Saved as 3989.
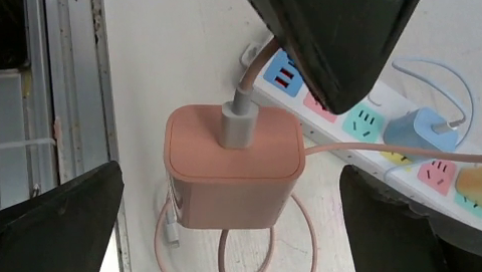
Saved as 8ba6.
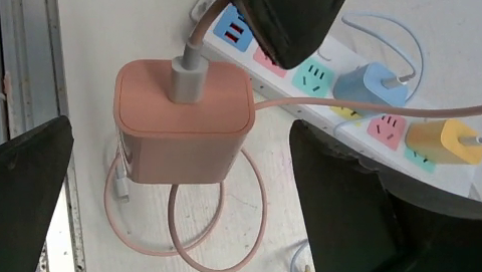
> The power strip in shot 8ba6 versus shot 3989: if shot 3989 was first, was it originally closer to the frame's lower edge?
yes
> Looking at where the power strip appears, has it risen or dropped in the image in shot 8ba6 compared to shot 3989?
risen
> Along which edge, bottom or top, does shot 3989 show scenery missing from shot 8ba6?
top
